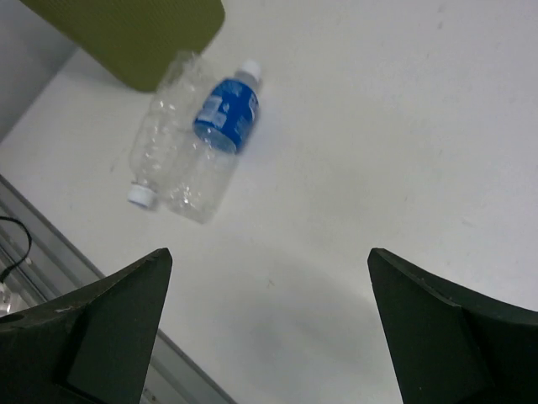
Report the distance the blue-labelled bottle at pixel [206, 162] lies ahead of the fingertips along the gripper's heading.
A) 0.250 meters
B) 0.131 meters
A)
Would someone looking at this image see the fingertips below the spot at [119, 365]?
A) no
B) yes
A)
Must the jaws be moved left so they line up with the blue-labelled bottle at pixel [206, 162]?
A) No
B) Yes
B)
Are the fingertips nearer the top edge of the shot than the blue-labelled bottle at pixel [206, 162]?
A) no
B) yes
A)
